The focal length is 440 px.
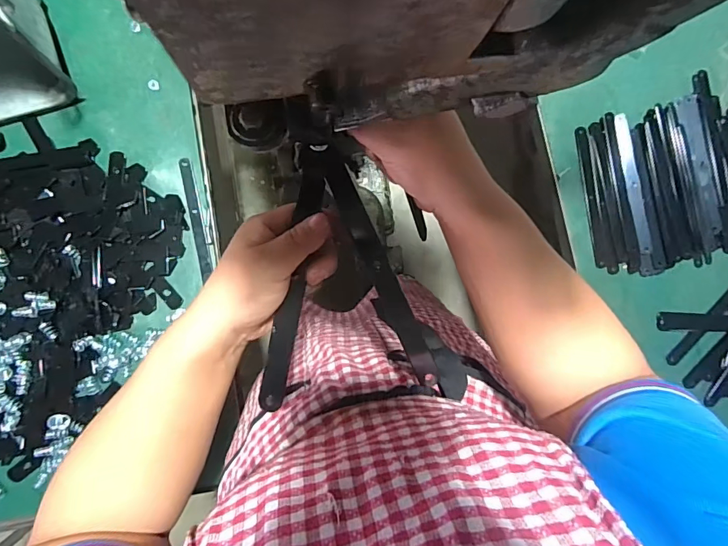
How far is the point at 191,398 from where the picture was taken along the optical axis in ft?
1.05

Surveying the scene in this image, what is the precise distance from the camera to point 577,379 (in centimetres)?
32.9

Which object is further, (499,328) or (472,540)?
(499,328)

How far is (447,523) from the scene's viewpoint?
21.3 centimetres

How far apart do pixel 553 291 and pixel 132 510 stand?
33.3 centimetres

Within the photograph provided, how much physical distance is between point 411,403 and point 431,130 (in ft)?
0.67

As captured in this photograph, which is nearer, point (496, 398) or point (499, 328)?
point (499, 328)

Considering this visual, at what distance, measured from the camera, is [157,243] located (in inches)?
21.72

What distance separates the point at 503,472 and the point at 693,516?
8.5 centimetres

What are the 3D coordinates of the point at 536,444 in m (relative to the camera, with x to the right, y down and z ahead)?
(0.104, 0.104, 0.266)

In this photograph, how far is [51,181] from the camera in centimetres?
53.6

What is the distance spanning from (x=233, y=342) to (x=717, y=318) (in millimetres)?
677

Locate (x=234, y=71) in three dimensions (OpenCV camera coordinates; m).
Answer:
(-0.034, -0.053, 0.117)

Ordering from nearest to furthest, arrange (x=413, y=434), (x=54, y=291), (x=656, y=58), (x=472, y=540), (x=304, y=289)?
1. (x=472, y=540)
2. (x=413, y=434)
3. (x=304, y=289)
4. (x=54, y=291)
5. (x=656, y=58)

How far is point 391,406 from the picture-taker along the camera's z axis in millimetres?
345

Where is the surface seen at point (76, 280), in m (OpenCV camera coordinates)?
(-0.346, 0.009, 0.532)

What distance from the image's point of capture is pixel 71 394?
526mm

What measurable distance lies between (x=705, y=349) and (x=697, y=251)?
0.14 meters

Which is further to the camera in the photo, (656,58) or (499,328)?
(656,58)

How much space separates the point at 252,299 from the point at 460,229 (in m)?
0.15

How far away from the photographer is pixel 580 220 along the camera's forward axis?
0.62m

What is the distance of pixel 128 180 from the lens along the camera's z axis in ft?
1.80

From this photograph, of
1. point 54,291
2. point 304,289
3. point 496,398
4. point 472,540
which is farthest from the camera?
point 54,291
